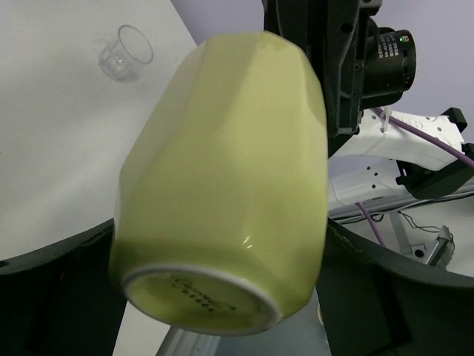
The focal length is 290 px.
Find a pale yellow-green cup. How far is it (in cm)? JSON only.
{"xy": [218, 245], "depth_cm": 6.9}
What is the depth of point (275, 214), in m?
0.078
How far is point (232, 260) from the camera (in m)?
0.069
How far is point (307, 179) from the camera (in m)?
0.088
